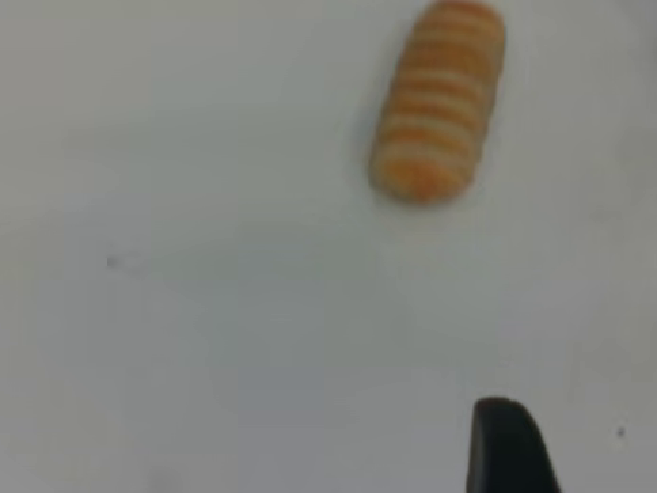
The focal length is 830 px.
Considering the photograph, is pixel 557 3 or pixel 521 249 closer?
pixel 521 249

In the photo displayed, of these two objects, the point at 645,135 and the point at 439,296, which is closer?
the point at 439,296

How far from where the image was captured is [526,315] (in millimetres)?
475

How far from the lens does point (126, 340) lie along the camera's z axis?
0.461m

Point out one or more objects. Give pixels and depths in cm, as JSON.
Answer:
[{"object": "bread", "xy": [439, 99], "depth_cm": 49.3}]

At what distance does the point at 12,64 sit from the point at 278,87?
171mm

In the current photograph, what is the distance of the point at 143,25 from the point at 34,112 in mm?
94

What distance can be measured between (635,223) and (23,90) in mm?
388

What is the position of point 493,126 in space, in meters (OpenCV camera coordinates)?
(0.105, -0.076, 0.533)

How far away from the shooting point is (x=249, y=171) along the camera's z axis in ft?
1.681

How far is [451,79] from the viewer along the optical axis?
1.636ft

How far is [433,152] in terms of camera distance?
479mm

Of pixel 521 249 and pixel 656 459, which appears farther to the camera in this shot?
pixel 521 249

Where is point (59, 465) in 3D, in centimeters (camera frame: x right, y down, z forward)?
(-13.9, 11.3, 43.1)

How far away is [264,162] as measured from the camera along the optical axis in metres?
0.516

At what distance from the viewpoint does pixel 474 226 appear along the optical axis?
0.500 metres

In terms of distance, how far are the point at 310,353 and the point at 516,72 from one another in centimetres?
23.8

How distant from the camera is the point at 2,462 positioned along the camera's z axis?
1.412 ft
